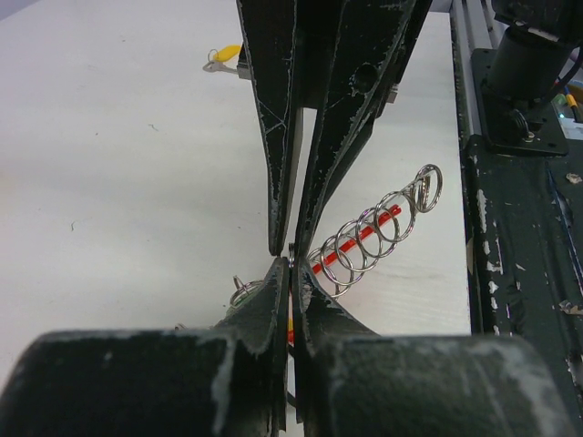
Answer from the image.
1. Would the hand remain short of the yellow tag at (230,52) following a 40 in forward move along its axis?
no
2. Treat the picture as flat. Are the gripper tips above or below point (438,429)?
above
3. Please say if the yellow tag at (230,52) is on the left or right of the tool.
left
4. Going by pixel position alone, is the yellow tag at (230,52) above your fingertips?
yes
